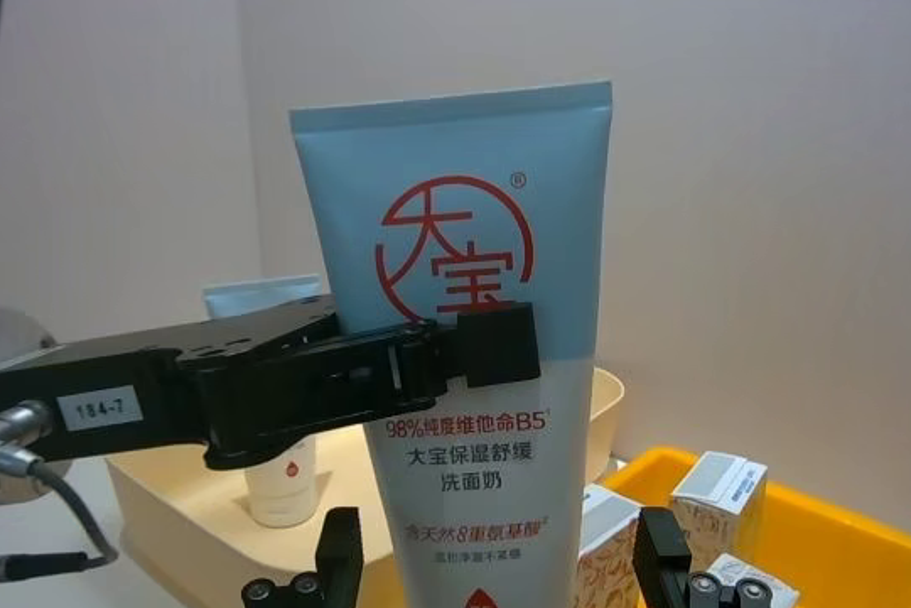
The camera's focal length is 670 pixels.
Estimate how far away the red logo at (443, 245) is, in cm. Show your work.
Physical size ≈ 3.8 cm
Edges: (374, 256), (531, 232)
Size in pixels = √((531 - 374)² + (256 - 232)²) = 159 px
Distance = focal length · physical size / size in pixels = 670 · 3.8 / 159 = 16.0 cm
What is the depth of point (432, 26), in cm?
58.4
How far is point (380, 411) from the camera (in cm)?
15.0
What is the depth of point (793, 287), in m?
0.452
